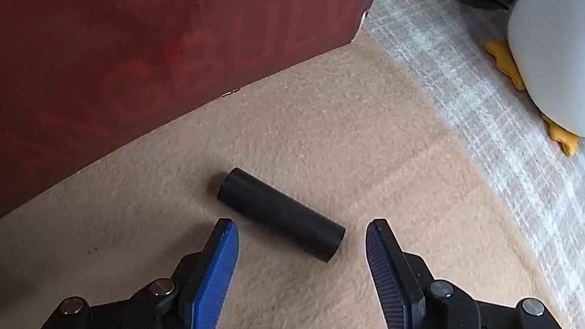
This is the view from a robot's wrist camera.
**Looking at the black cylinder, how wide is it in cm?**
roughly 1.4 cm

**How long is the black cylinder in reality in cm?**
roughly 5.2 cm

**Let me know the depth of the black cylinder. I need it in cm.**
roughly 12.3 cm

